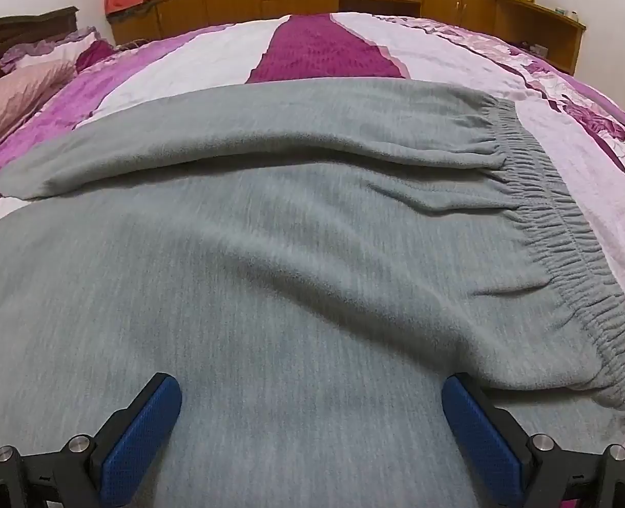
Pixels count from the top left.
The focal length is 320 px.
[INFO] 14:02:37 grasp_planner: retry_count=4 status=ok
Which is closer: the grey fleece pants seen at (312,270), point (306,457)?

point (306,457)

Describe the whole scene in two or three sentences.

A grey garment with a gathered elastic edge is spread across a bed covered in white, pink and purple bedding. Two blue-padded gripper fingers reach in from the bottom corners. Pillows and wooden furniture can be seen in the background.

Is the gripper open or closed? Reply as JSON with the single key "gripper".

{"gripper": "open"}

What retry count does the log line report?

4 retries

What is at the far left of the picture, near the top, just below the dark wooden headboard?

There are pillows in pink and purple tones there.

